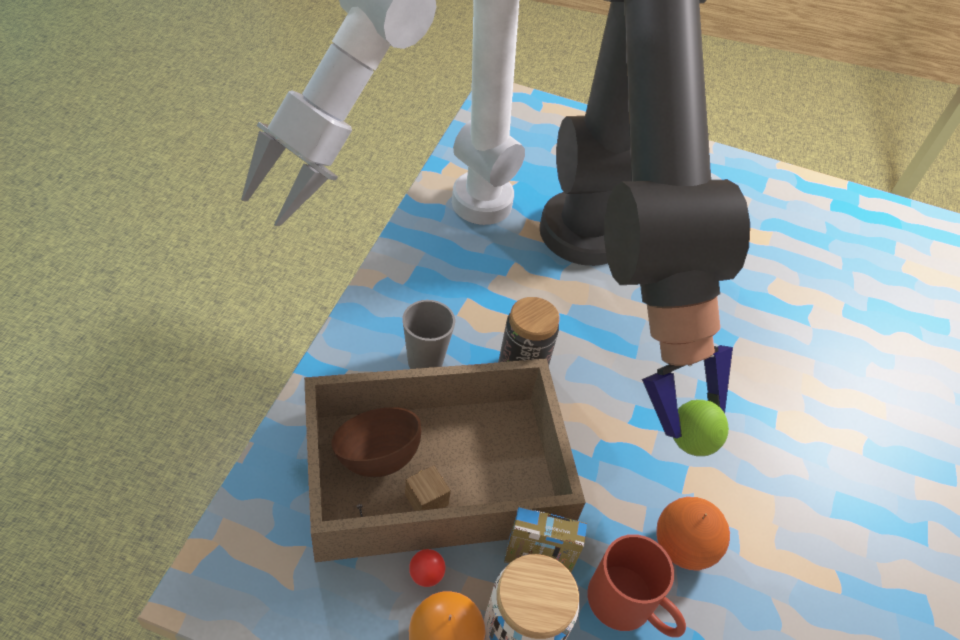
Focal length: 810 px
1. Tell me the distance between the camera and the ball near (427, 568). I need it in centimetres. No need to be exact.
87 centimetres
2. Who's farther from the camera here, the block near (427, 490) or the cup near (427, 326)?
the cup
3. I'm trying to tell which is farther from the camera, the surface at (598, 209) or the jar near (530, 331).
the surface at (598, 209)
